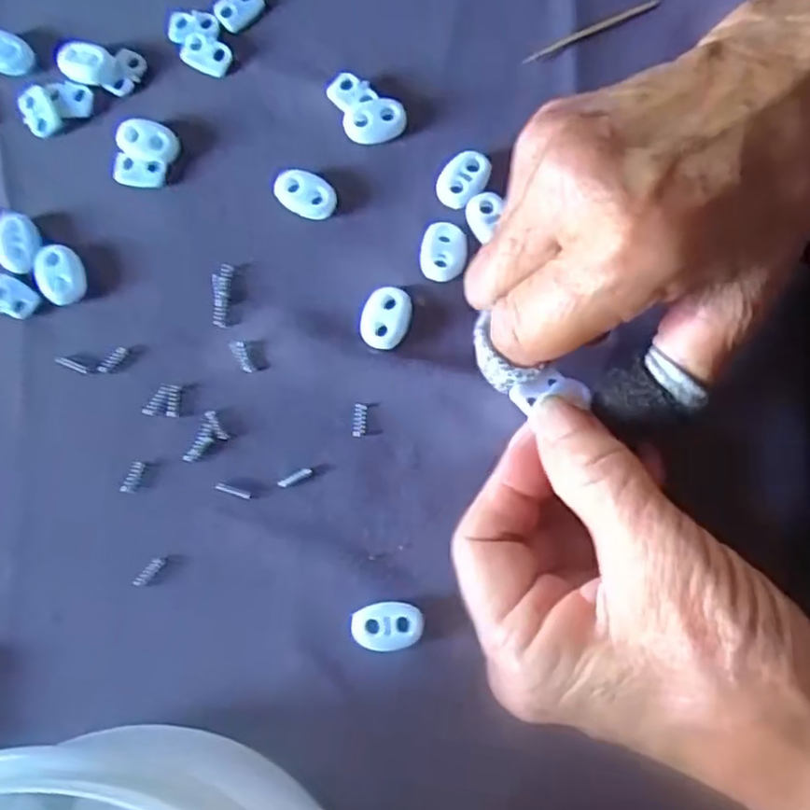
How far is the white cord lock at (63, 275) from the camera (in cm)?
25.4
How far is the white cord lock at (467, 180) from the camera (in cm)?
25.4
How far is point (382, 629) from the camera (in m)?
0.228
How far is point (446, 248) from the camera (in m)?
0.247
